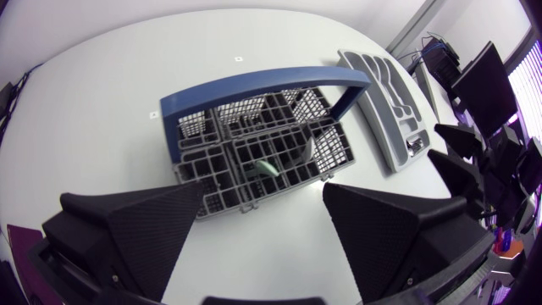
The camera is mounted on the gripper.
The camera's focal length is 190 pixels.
Say how much deeper pixel (412,134) sits than pixel (223,98). -> 31.3 cm
How far off is pixel (279,286) from whoever took this picture? -> 24.7 cm
Estimate how far from the lens pixel (196,118) is. -> 21.3 cm
